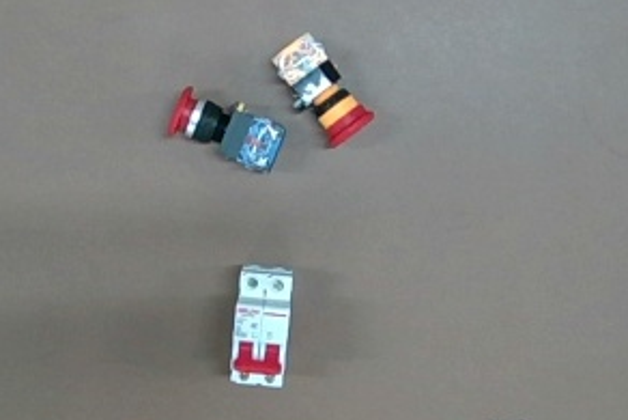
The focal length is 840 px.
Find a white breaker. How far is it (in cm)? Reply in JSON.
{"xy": [261, 326], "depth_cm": 54.2}
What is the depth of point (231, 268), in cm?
60.4
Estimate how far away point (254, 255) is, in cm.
60.4
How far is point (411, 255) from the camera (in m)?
0.604
